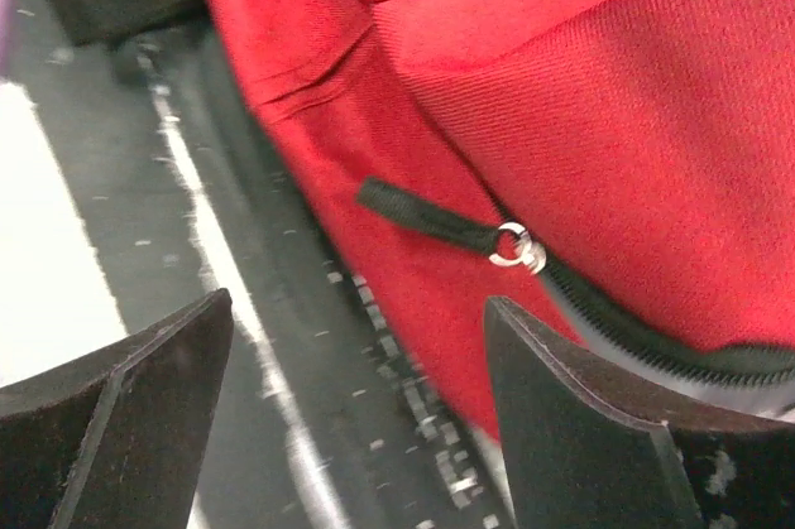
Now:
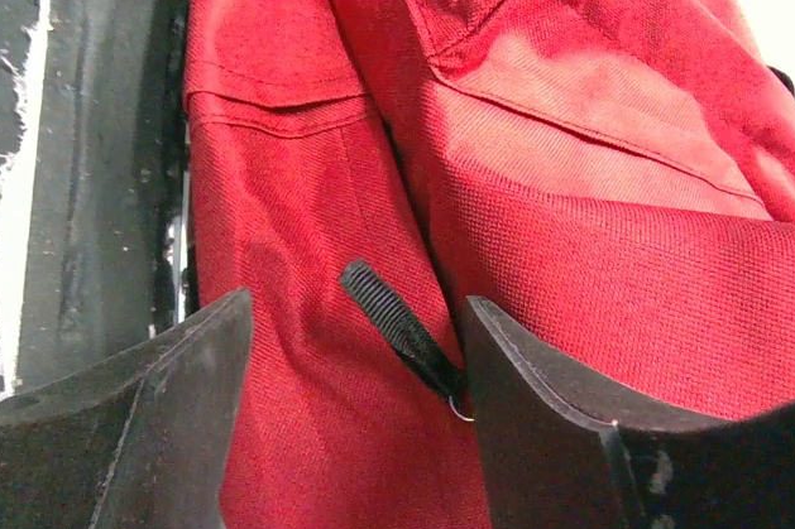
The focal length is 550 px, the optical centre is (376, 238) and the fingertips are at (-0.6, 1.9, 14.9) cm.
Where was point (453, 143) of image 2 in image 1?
[406, 52]
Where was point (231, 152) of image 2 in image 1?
[297, 136]
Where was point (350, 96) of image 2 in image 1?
[364, 33]
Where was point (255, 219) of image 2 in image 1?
[334, 174]
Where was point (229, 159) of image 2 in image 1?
[297, 143]
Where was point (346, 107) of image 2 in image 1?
[366, 45]
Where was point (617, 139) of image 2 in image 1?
out of view
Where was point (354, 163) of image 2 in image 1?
[382, 90]
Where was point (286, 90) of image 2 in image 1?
[316, 61]
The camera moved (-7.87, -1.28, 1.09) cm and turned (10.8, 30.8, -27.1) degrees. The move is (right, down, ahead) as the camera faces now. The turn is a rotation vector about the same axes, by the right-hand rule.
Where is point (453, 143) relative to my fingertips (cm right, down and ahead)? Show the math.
Match in image 1: (406, 52)
Lens distortion: small
Without the rotation = (406, 52) rotated by (-10.8, -30.8, 27.1) degrees = (171, 113)
Parallax in x = 171 − 453 = -282 px
Pixels from centre = 171 − 376 = -205 px
Depth = (focal length × move right − pixels from centre × move ahead) ÷ parallax = (550 × (-7.87) − (-205) × 1.09) ÷ (-282) = (-4328.5 − (-223.45)) ÷ (-282) = -4105.05 ÷ (-282) = 14.6 cm
Right of the camera = (x − centre x) × depth ÷ focal length = (453 − 376) × 14.6 ÷ 550 = 2.0 cm
Down from the camera = (y − centre y) × depth ÷ focal length = (143 − 238) × 14.6 ÷ 550 = -2.5 cm
Offset = (right, down, depth) − fingertips = (2.0, -2.5, 14.6) − (-0.6, 1.9, 14.9) = (2.6, -4.4, -0.3) cm
Would the fingertips close on that exact spot? no
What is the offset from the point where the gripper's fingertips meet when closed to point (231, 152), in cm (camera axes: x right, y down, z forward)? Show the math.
Match in image 1: (297, 136)
Lens distortion: small
Without the rotation = (297, 136) rotated by (-10.8, -30.8, 27.1) degrees = (1, 119)
Parallax in x = 1 − 231 = -230 px
Pixels from centre = 1 − 376 = -375 px
Depth = (focal length × move right − pixels from centre × move ahead) ÷ parallax = (550 × (-7.87) − (-375) × 1.09) ÷ (-230) = (-4328.5 − (-408.75)) ÷ (-230) = -3919.75 ÷ (-230) = 17.0 cm
Right of the camera = (x − centre x) × depth ÷ focal length = (231 − 376) × 17.0 ÷ 550 = -4.5 cm
Down from the camera = (y − centre y) × depth ÷ focal length = (152 − 238) × 17.0 ÷ 550 = -2.7 cm
Offset = (right, down, depth) − fingertips = (-4.5, -2.7, 17.0) − (-0.6, 1.9, 14.9) = (-3.9, -4.6, 2.1) cm
Would the fingertips close on that exact spot? no
